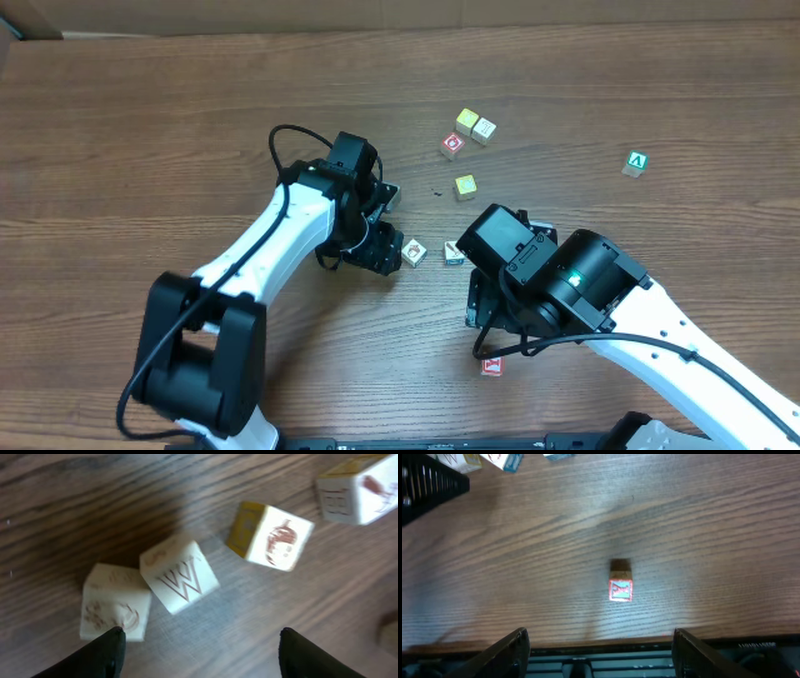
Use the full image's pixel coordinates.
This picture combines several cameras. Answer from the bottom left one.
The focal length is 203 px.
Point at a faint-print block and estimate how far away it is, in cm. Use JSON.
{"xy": [115, 609], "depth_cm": 9.6}
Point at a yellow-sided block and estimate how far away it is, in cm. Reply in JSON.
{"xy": [273, 538], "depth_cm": 10.3}
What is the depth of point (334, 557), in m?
0.16
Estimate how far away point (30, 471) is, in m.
0.09
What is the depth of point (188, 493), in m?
0.11
